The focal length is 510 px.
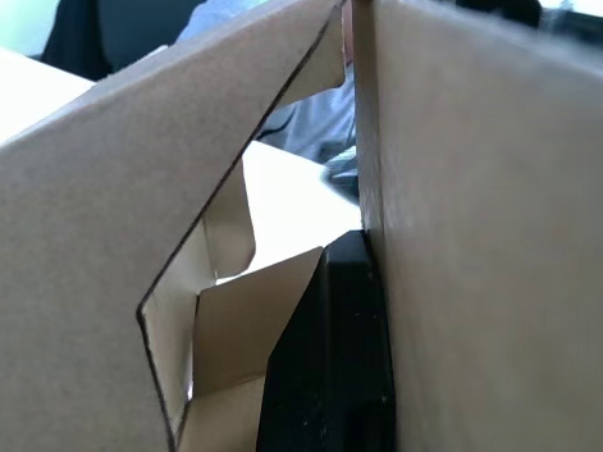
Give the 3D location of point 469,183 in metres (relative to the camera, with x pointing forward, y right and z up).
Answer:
(0.053, 0.018, 0.005)

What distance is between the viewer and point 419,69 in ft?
0.210

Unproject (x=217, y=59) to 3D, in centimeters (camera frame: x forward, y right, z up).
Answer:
(5.3, -0.9, 1.8)

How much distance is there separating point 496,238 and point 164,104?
36 millimetres

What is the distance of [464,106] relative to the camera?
0.176ft

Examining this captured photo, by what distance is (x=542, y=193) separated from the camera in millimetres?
43

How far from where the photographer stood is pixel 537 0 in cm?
16.6

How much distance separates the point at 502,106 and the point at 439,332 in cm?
2.7

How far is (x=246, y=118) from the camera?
0.055 metres

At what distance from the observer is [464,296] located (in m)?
0.054

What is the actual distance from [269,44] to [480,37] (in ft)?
0.073

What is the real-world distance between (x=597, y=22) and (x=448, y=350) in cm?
17.2

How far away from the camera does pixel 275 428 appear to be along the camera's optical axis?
0.197 ft

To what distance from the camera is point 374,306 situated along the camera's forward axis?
0.229 ft

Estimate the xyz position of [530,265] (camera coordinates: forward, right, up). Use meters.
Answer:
(0.044, 0.020, -0.003)

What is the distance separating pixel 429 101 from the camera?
0.062m

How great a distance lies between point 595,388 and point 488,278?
0.014 metres
